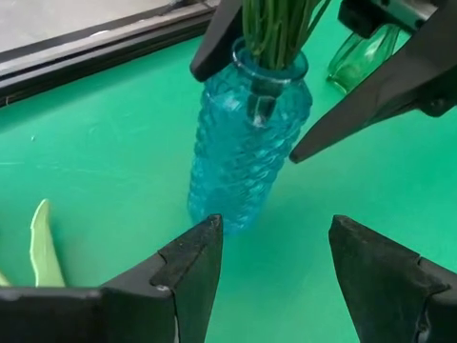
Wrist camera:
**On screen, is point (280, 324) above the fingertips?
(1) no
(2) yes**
(1) no

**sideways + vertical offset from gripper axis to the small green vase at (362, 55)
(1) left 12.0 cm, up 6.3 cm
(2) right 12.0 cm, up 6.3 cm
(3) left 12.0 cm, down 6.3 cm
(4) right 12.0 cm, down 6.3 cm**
(2) right 12.0 cm, up 6.3 cm

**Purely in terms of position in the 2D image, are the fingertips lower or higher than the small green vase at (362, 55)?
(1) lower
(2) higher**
(1) lower

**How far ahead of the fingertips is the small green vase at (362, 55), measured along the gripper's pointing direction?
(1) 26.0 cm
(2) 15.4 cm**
(1) 26.0 cm

